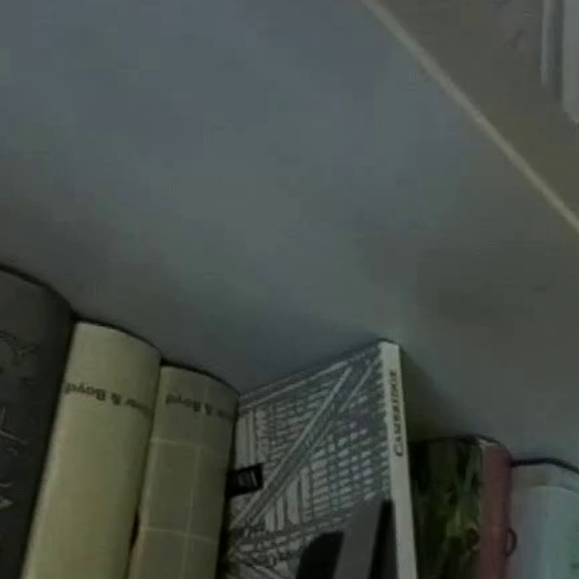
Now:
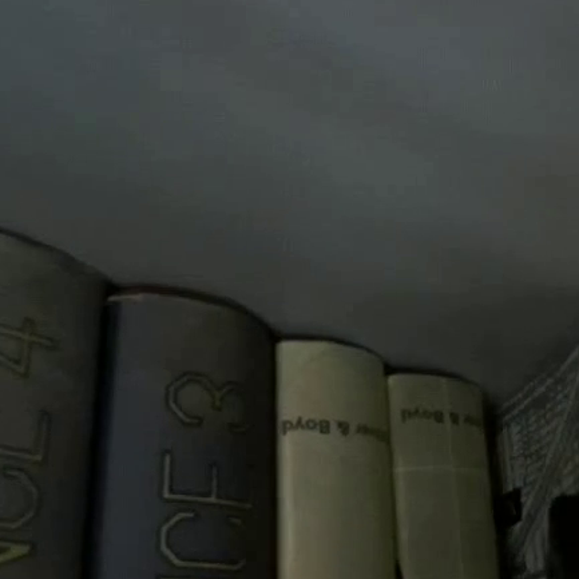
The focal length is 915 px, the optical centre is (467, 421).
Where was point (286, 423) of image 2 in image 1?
[70, 385]
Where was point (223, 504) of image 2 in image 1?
[6, 436]
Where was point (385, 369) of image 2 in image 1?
[161, 361]
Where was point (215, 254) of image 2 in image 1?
[42, 247]
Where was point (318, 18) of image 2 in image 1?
[150, 127]
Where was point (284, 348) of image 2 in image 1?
[81, 328]
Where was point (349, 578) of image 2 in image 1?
[95, 513]
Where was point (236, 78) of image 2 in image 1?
[85, 143]
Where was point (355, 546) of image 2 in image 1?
[105, 490]
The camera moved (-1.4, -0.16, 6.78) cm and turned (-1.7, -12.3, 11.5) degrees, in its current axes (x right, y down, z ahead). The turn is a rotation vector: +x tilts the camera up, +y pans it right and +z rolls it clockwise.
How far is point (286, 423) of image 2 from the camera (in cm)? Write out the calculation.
Same point in image 1: (70, 385)
Lens distortion: small
With the camera's turn undone = (70, 385) rotated by (1.7, 12.3, -11.5) degrees = (283, 417)
Shift in y = 417 − 423 = -6 px, too small to triangulate
Depth by eye ≈ 18.7 cm
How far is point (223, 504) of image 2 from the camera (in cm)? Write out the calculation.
Same point in image 1: (6, 436)
Lens distortion: small
With the camera's turn undone = (6, 436) rotated by (1.7, 12.3, -11.5) degrees = (239, 475)
Shift in y = 475 − 504 = -29 px
Pixels from centre = 475 − 421 = 54 px
Depth = (focal length × move down − pixels from centre × move ahead) / shift = (915 × (-0.16) − 54 × 6.78) / (-29) = (-146.4 − 366.12) / (-29) = -512.52 / (-29) = 17.7 cm
